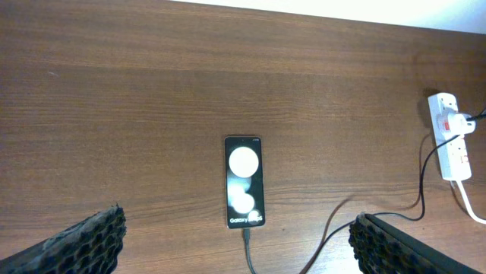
Input: gripper aperture needed for the phone? A rough figure will do. Don't use digits.
Output: Sixty-seven millimetres
Input: Is the socket or the phone the nearer one?
Output: The phone
Input: How long is it, the phone? A rough figure will do. Don't use digits.
Output: One hundred sixty-five millimetres
